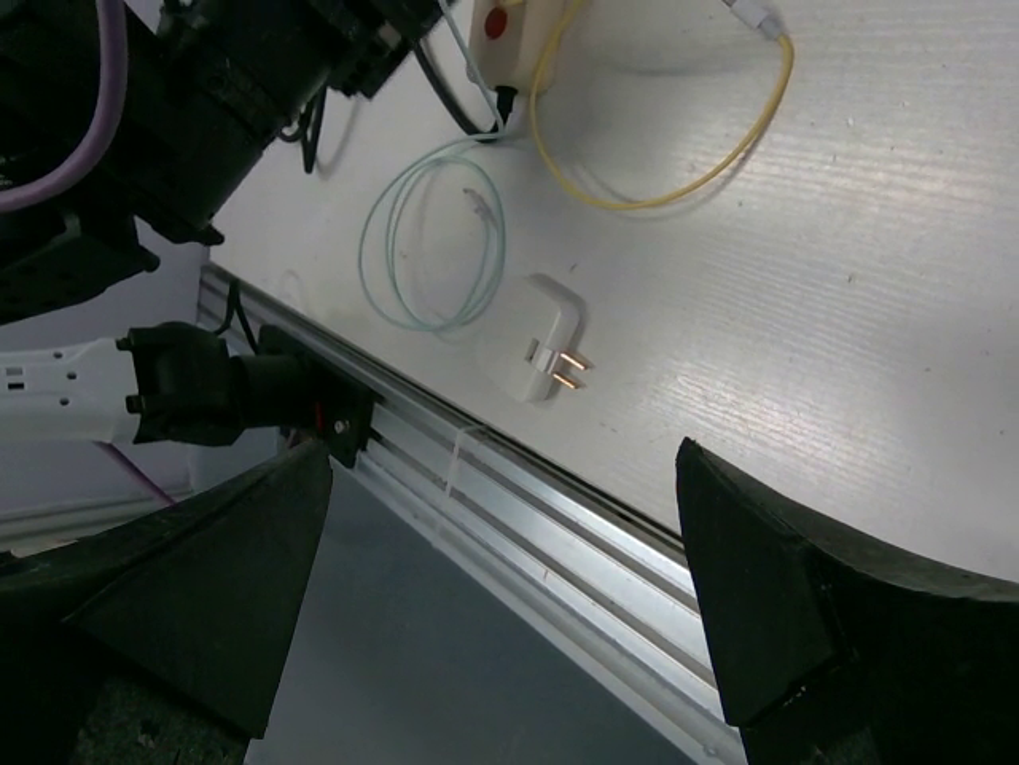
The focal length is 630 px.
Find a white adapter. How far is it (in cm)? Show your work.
Pixel: (532, 319)
Endpoints: (523, 279), (537, 401)
Size in the image = sqrt((537 - 523)^2 + (401 - 279)^2) = 123 px
Real size: about 7.0 cm
Distance from the camera = focal length * real size / size in the image = 630 * 7.0 / 123 = 35.9 cm
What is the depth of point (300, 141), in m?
0.569
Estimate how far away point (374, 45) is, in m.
0.271
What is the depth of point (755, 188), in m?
0.275
